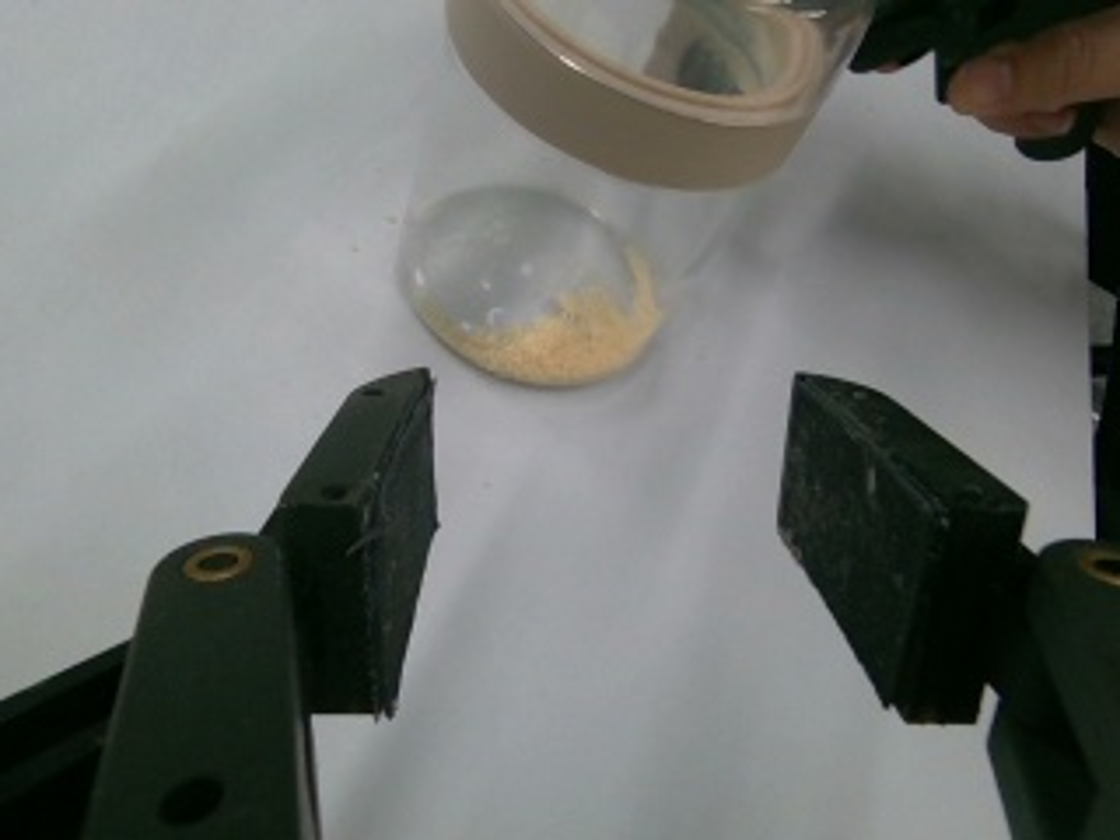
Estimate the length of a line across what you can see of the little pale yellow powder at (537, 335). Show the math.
True span ≈ 5.3 cm
Opposite edges: (458, 356), (655, 306)
Span in pixels = √((655 − 458)² + (356 − 306)²) = 203 px
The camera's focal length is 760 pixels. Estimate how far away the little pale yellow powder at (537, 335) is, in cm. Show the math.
Distance = focal length × true span ÷ span in pixels = 760 × 5.3 ÷ 203 = 19.8 cm
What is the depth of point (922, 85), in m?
0.35
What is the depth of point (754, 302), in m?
0.25
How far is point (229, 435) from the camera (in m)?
0.17
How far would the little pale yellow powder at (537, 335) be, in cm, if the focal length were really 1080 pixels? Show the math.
Distance = focal length × true span ÷ span in pixels = 1080 × 5.3 ÷ 203 = 28.2 cm
